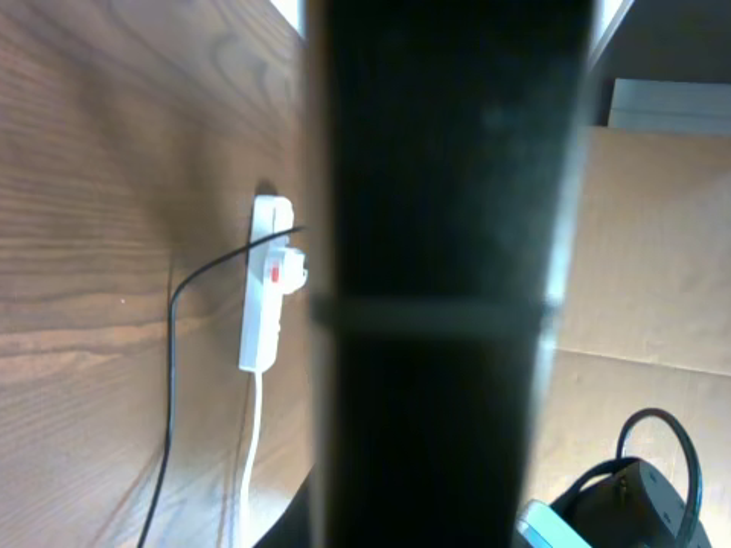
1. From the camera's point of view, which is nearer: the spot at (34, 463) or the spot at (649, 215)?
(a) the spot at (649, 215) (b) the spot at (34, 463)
(b) the spot at (34, 463)
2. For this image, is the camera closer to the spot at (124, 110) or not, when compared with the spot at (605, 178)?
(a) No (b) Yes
(b) Yes
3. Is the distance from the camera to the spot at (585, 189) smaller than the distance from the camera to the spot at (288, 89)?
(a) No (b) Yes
(a) No
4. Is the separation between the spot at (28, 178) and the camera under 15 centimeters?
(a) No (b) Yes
(a) No
